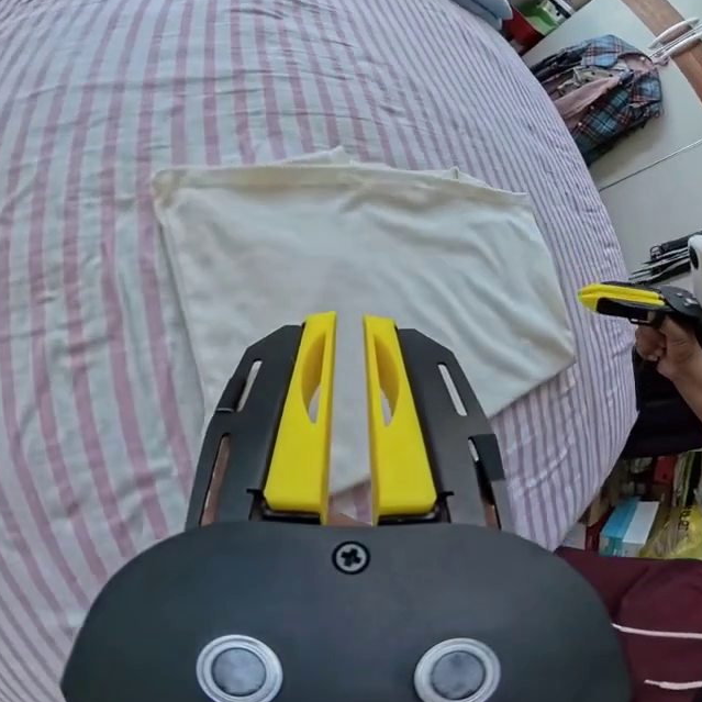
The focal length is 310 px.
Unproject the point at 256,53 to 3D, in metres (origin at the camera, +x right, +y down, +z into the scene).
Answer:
(-0.154, -0.485, 0.341)

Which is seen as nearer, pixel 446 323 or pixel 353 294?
pixel 353 294

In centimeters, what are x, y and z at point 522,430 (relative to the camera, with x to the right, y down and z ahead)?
(30.4, 14.6, 49.8)

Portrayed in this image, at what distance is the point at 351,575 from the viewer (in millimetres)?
49

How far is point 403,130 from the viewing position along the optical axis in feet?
1.49

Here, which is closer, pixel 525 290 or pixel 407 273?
pixel 407 273

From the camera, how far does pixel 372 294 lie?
384 mm

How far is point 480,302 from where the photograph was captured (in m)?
0.48

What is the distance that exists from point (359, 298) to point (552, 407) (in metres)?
0.47

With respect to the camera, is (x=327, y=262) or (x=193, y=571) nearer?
(x=193, y=571)

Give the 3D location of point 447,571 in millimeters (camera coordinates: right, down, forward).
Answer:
(18, 42, 49)

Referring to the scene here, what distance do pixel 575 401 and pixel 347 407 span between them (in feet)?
1.90

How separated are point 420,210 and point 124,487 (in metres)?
0.53

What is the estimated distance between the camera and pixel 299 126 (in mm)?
367

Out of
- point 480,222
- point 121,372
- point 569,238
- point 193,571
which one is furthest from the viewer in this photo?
point 569,238

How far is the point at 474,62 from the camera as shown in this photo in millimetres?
650

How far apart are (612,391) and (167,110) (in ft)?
3.91

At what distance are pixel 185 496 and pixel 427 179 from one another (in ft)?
1.83

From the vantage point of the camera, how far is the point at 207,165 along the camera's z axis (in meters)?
0.31

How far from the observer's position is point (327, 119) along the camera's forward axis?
387 mm

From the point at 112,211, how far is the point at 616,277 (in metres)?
1.34

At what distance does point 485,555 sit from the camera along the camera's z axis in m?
0.05

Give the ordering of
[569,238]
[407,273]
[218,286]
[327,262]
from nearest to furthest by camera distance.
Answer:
[218,286] < [327,262] < [407,273] < [569,238]
